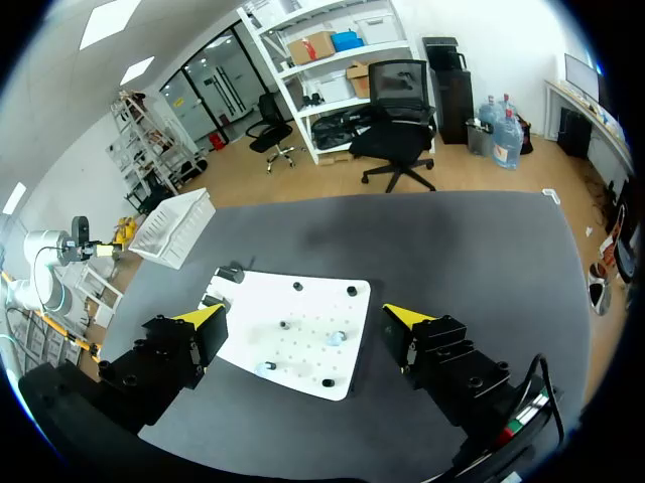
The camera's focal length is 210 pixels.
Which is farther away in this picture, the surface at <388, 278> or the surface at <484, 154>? The surface at <484, 154> is the more distant one.
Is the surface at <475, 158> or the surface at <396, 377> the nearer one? Closer: the surface at <396, 377>
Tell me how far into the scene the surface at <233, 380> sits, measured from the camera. It's 24.1 centimeters away.
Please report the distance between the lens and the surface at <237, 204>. I'd estimate 217.2 centimeters.
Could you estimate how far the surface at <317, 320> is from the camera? The depth is 26.1 centimeters.
